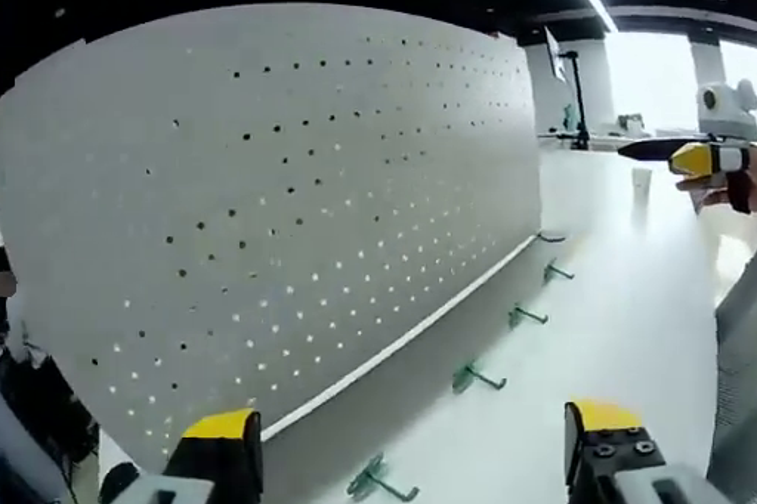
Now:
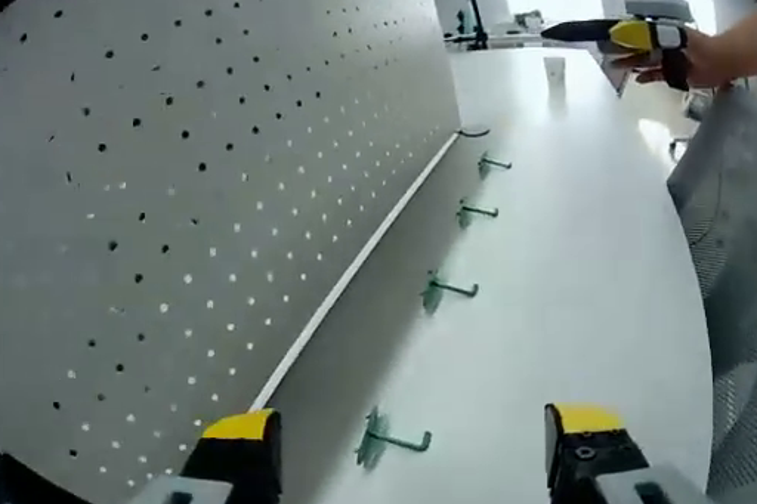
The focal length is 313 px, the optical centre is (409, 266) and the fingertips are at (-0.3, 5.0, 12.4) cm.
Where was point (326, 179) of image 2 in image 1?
[400, 256]
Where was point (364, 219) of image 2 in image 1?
[426, 300]
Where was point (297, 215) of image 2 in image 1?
[368, 280]
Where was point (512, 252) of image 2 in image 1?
[551, 355]
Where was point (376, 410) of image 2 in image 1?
[381, 456]
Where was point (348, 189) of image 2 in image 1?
[418, 270]
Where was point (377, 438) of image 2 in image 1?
[372, 479]
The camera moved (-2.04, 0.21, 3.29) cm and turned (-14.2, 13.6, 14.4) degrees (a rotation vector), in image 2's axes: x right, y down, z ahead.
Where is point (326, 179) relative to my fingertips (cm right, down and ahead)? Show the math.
In image 1: (400, 256)
Lens distortion: too large to triangulate
Depth by eye ~ 27.2 cm
Right of the camera ~ -7.7 cm
Down from the camera ~ -7.9 cm
Offset = (right, down, depth) - fingertips = (-7.7, -7.9, 27.2) - (-0.3, 5.0, 12.4) = (-7.4, -12.9, 14.8) cm
Between the fingers? no
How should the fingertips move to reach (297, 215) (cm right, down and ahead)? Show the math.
In image 1: (368, 280)
Lens distortion: too large to triangulate
Depth by eye ~ 25.0 cm
Right of the camera ~ -9.4 cm
Down from the camera ~ -4.3 cm
Offset = (right, down, depth) - fingertips = (-9.4, -4.3, 25.0) - (-0.3, 5.0, 12.4) = (-9.1, -9.3, 12.6) cm
Between the fingers? no
